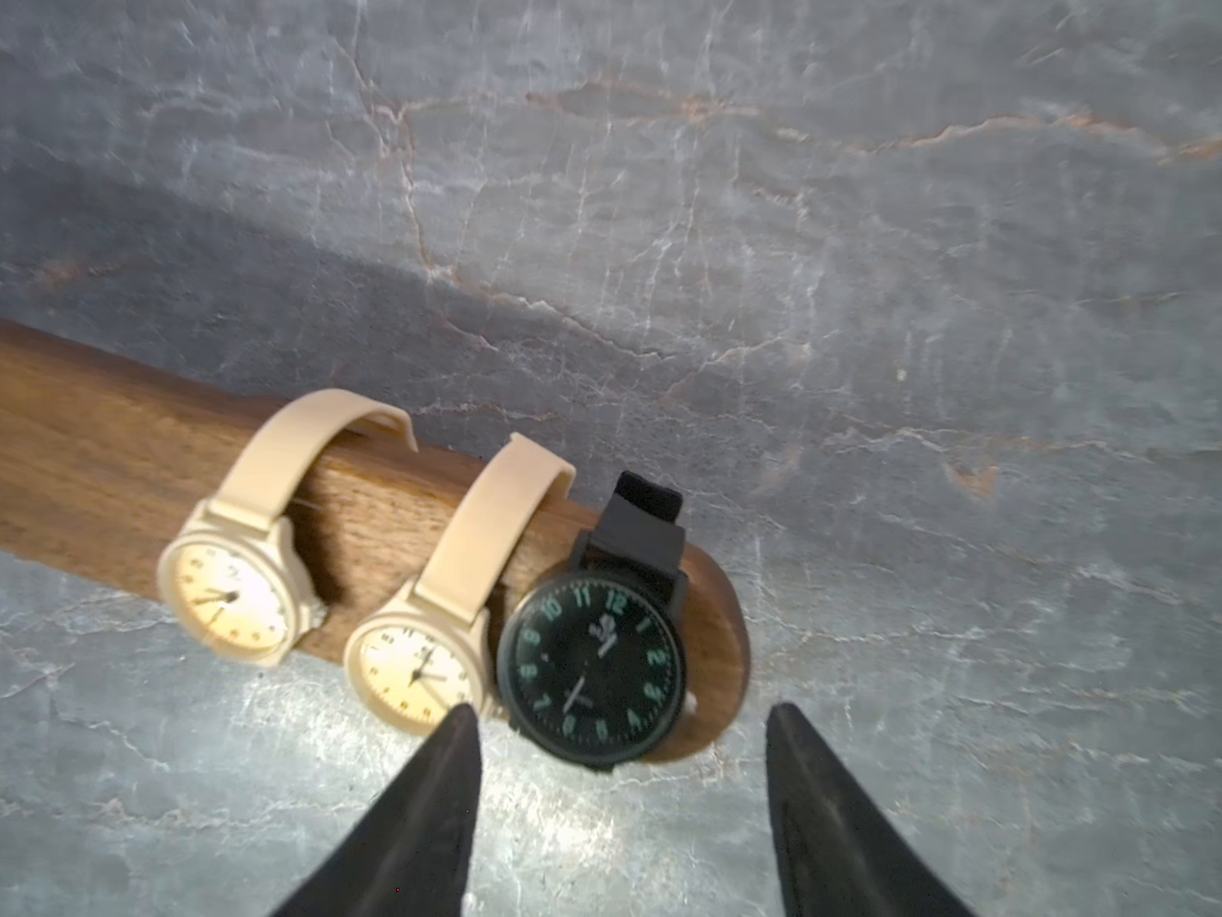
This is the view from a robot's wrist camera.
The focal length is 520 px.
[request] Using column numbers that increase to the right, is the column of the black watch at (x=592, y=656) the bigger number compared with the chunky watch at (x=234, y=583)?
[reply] yes
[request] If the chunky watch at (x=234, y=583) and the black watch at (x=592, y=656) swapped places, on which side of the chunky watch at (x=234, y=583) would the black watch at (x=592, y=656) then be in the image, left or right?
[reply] left
